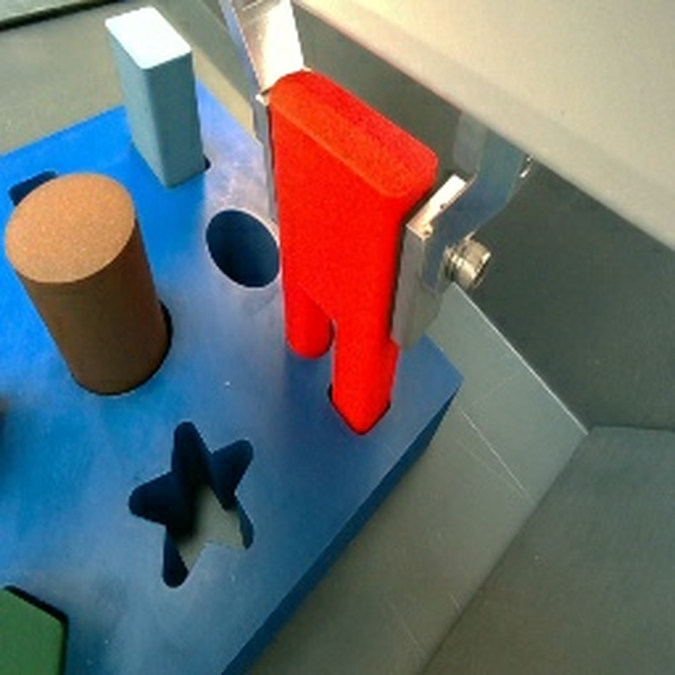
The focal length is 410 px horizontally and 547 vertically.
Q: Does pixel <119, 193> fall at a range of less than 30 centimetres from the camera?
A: yes
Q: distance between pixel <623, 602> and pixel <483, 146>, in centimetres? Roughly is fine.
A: 15 centimetres
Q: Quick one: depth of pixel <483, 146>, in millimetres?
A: 89 millimetres
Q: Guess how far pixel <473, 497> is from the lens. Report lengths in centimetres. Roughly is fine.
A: 22 centimetres
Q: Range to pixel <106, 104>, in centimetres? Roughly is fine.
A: 33 centimetres
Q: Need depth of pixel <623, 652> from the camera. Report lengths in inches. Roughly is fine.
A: 6 inches
